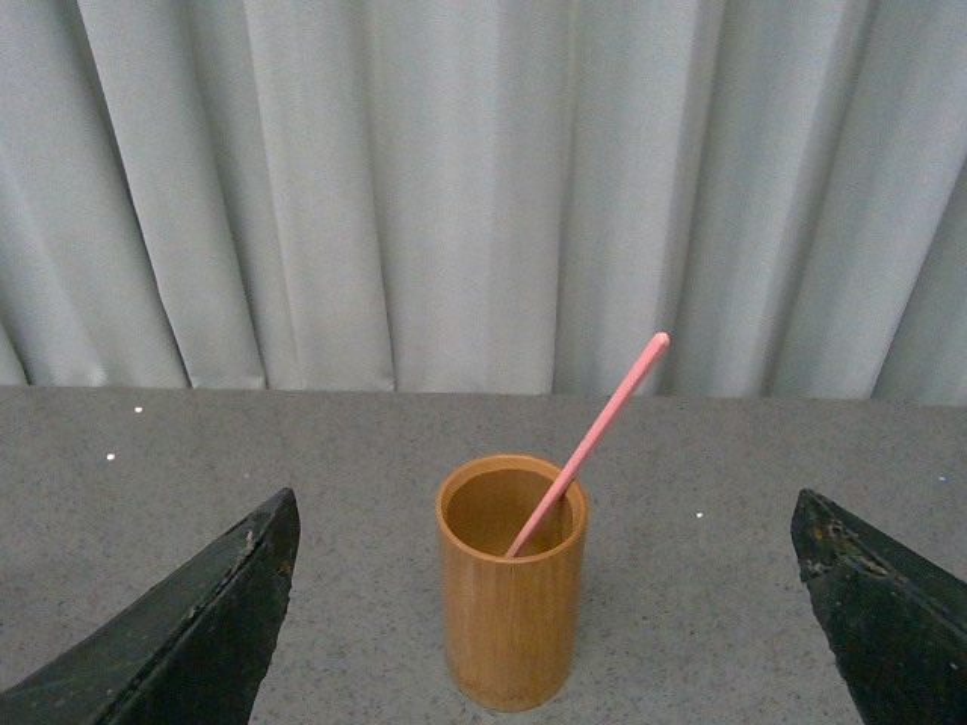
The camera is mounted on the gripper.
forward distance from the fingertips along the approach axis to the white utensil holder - Can't see any white utensil holder.
